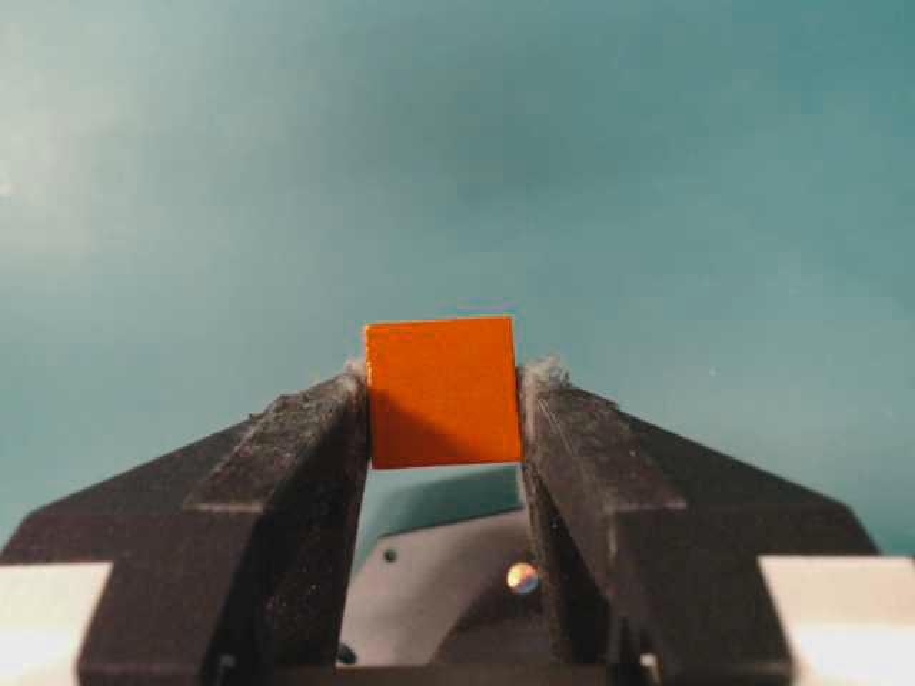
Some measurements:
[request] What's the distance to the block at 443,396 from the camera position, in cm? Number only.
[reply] 15.7
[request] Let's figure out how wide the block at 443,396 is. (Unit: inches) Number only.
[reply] 1.0
